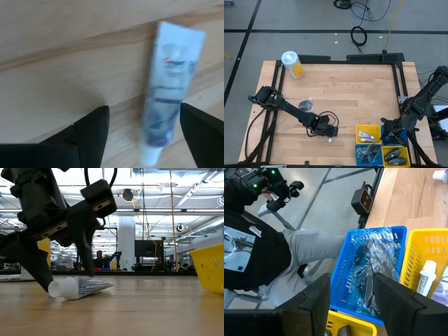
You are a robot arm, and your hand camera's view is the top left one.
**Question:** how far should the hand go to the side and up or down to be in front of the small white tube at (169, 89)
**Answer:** Move 1.5 centimetres right and 1.7 centimetres up.

